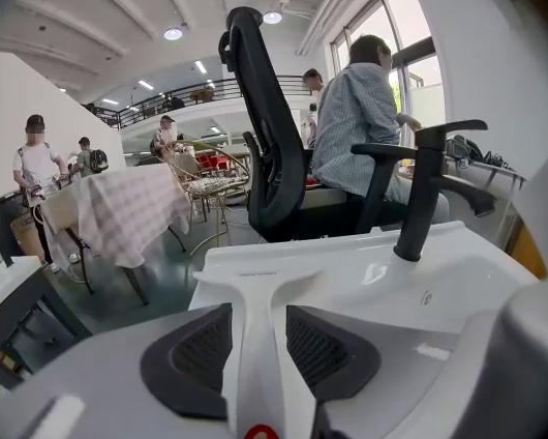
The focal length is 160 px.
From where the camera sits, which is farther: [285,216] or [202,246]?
[202,246]

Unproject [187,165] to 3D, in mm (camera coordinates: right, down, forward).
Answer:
(-1002, -660, 1647)

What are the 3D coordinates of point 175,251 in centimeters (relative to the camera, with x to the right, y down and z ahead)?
(-81.5, 25.4, 112.9)

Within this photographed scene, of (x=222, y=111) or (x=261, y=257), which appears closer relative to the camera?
(x=261, y=257)

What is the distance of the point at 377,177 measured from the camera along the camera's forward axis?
401 millimetres

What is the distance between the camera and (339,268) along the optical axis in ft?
0.65

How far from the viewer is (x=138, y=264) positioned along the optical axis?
52.4 cm

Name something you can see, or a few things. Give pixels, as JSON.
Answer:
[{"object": "handle", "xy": [261, 311]}]

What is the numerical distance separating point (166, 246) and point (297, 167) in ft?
4.35

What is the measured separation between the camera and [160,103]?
437.3 cm

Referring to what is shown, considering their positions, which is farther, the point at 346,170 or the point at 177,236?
the point at 177,236

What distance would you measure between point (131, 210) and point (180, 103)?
6.59 metres

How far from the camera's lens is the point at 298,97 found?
487.0 cm

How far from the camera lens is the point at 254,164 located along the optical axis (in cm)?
51.4

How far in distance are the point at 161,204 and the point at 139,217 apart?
0.22m

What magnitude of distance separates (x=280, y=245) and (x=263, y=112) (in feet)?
1.34

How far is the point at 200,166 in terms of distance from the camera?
1.65m

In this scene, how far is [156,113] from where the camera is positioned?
446.8 centimetres
